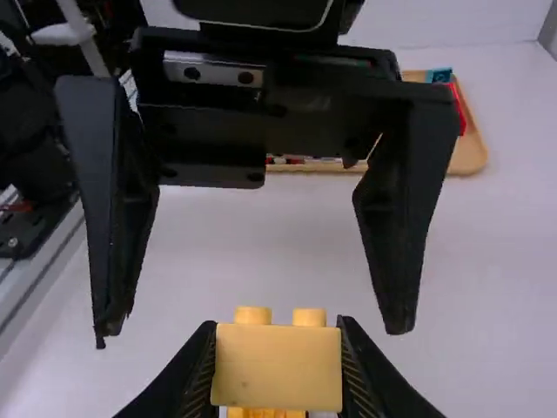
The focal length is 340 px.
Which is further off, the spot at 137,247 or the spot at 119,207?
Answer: spot at 137,247
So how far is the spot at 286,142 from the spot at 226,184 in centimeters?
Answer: 3.8
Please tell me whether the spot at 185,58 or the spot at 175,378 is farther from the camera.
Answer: spot at 185,58
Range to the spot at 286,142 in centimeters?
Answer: 14.8
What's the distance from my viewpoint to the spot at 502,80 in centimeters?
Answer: 56.3
